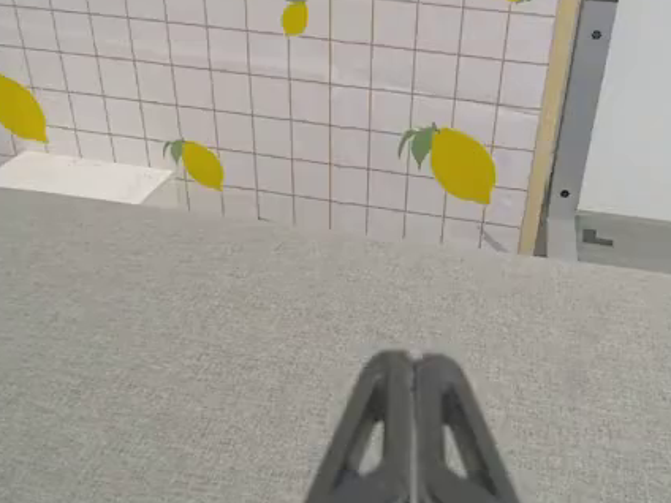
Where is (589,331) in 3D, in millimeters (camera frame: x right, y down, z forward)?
(123, 39, 372)

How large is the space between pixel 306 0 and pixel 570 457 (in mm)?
658

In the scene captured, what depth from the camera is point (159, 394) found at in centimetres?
31.6

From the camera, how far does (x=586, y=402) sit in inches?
12.85

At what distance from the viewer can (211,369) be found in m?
0.332

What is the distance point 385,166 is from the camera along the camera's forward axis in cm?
91.2

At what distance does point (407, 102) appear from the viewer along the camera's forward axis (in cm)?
86.5

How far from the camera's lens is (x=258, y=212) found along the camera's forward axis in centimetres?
98.2

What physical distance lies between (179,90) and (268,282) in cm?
60.2

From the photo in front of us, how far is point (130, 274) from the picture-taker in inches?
15.55

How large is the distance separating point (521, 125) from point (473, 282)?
1.575 ft

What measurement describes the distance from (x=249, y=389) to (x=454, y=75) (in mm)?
592

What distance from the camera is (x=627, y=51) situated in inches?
37.24

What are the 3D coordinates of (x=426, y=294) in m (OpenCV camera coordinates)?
(0.045, 0.022, 0.389)

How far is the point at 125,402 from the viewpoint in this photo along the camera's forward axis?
31.2 centimetres

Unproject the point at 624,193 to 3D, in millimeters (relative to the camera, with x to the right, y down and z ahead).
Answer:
(387, -77, 1033)

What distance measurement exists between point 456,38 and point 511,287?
0.478 m

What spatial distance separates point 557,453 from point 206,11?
2.334 ft
